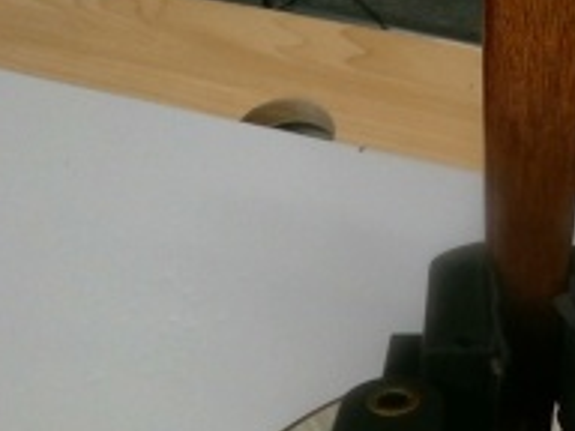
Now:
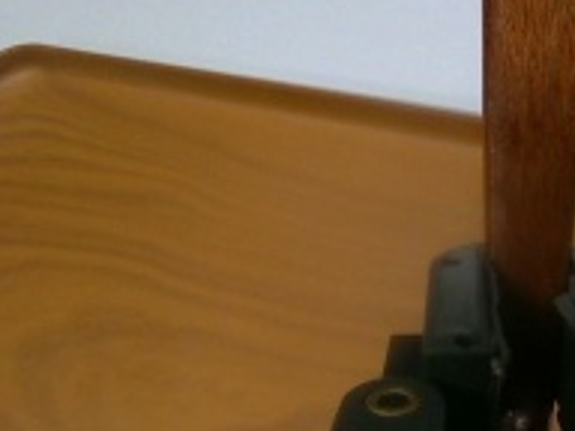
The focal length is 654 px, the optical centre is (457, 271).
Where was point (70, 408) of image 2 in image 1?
out of view
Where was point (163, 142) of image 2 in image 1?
out of view
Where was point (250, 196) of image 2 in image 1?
out of view
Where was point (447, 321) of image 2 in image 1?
on the gripper
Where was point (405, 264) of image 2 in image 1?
out of view
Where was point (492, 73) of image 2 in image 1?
on the gripper
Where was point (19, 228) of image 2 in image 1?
out of view
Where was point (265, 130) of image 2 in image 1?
out of view
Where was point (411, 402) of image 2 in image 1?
on the gripper
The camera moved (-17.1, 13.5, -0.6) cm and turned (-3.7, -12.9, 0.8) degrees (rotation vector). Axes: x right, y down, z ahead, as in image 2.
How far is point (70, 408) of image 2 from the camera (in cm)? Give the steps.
Same point in image 1: out of view, so can't triangulate
Depth by eye ≈ 23.4 cm
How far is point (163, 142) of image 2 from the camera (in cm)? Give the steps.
Same point in image 1: out of view, so can't triangulate
Depth by eye ≈ 28.7 cm
